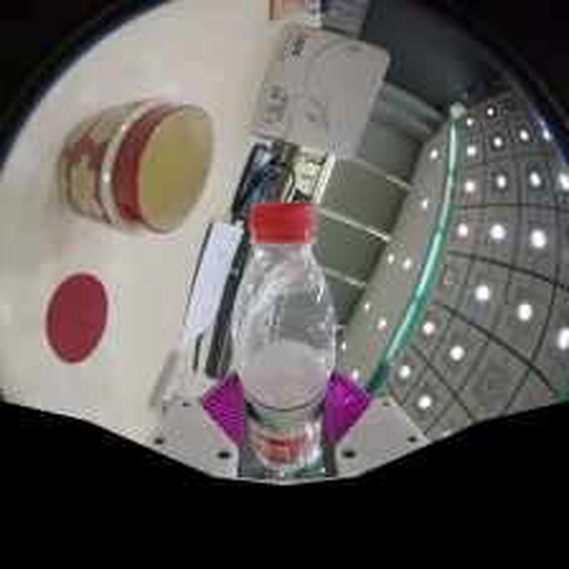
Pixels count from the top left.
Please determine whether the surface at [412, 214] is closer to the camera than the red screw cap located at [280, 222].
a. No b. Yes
a. No
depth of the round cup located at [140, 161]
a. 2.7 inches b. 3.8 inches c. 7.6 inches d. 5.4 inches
a. 2.7 inches
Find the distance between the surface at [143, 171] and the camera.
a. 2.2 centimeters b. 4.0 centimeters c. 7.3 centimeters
c. 7.3 centimeters
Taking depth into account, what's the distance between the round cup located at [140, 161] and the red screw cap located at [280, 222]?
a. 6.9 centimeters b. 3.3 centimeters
a. 6.9 centimeters
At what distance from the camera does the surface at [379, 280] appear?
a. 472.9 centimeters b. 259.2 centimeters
a. 472.9 centimeters
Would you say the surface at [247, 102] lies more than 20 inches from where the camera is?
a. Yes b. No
b. No
